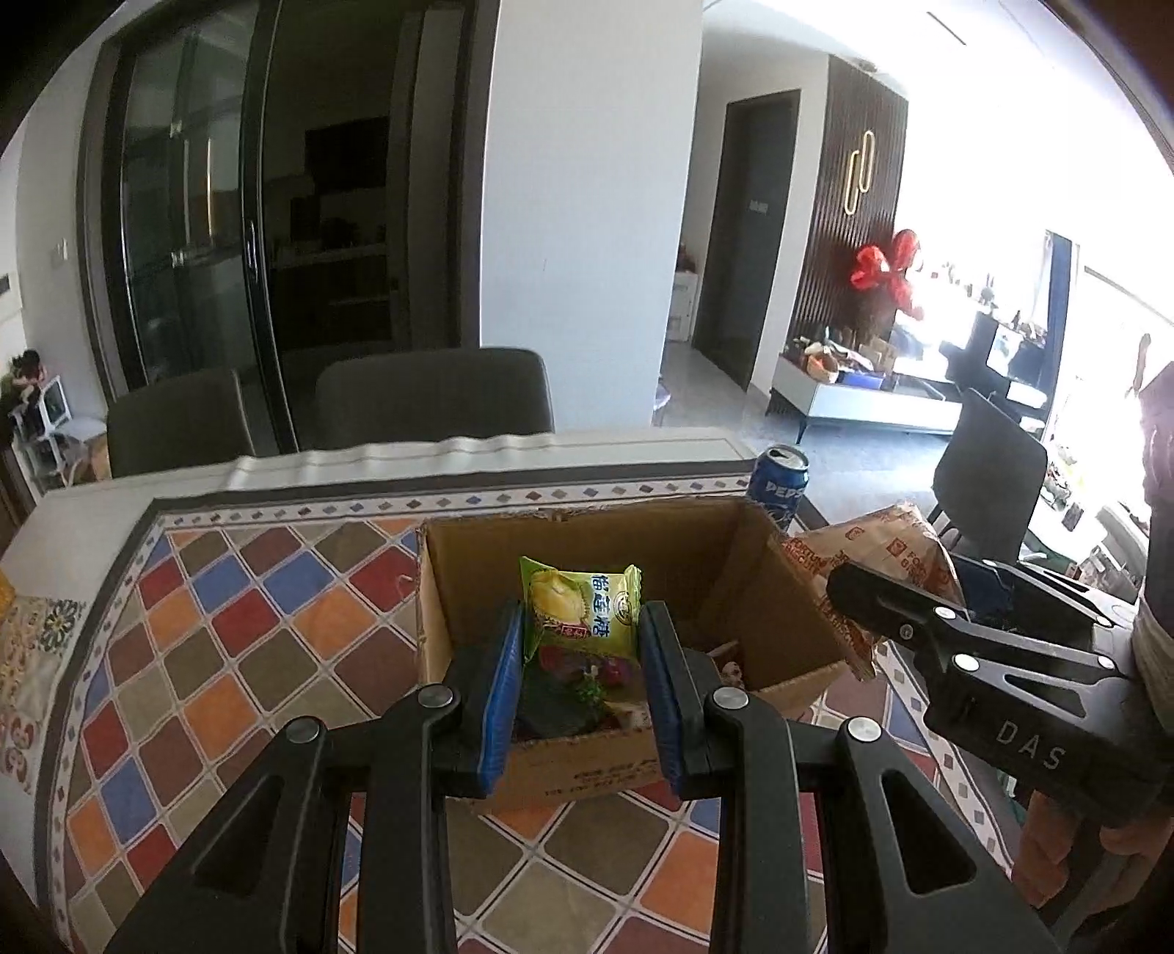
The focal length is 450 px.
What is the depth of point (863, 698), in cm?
33.3
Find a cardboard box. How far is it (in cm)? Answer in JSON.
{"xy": [711, 558], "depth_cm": 34.2}
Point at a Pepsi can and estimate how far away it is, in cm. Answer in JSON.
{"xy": [780, 472], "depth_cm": 43.9}
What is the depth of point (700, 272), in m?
3.149
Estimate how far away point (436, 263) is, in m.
1.245
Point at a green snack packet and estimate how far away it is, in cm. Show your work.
Location: (572, 610)
Opposite edges: (526, 609), (639, 608)
Span in the image = √((639 - 526)² + (609 - 608)²) = 113 px
True span ≈ 3.1 cm
Depth = focal length × true span / span in the image = 450 × 3.1 / 113 = 12.3 cm
